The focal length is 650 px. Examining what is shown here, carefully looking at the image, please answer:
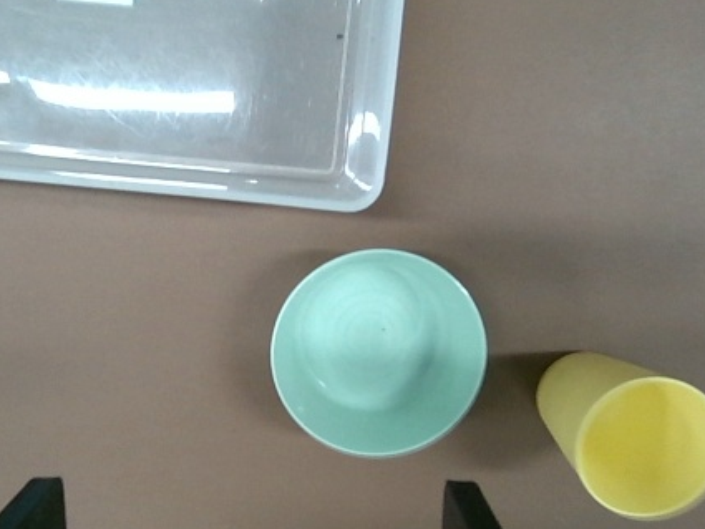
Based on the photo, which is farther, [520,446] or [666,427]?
[520,446]

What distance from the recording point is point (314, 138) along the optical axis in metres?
0.38

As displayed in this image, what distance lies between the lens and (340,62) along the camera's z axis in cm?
37.7

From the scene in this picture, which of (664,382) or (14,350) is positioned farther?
(14,350)

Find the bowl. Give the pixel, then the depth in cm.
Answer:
(375, 352), 40.2 cm

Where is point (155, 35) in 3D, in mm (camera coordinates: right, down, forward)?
(-114, -132, 363)

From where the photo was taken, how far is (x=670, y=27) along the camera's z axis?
1.287 feet

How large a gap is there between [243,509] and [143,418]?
88 millimetres

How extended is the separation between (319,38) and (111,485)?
305 mm

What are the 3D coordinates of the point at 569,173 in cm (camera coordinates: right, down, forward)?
(12.9, -5.5, 39.9)

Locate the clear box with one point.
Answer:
[365,153]

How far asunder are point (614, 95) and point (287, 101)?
0.633 ft

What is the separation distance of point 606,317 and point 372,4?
9.35 inches

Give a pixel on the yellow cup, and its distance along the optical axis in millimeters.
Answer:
[636, 438], 367 millimeters

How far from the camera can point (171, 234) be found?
0.38 metres

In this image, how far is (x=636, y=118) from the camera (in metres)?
0.40

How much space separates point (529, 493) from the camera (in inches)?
16.79

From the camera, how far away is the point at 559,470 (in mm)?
426

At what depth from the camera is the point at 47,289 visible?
0.38 meters
